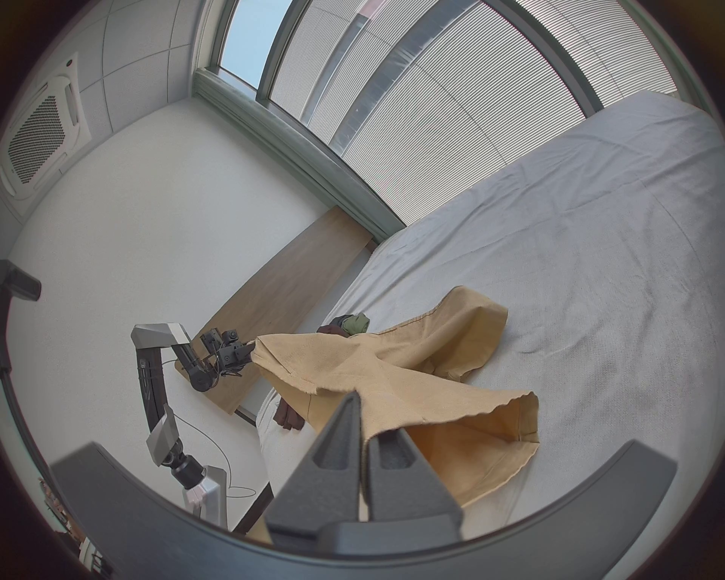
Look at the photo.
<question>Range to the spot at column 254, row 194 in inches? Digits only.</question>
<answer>47.3</answer>
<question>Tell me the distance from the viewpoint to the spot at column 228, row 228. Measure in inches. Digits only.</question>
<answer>41.7</answer>
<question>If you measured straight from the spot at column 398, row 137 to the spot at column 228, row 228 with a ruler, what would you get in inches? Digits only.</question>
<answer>47.3</answer>
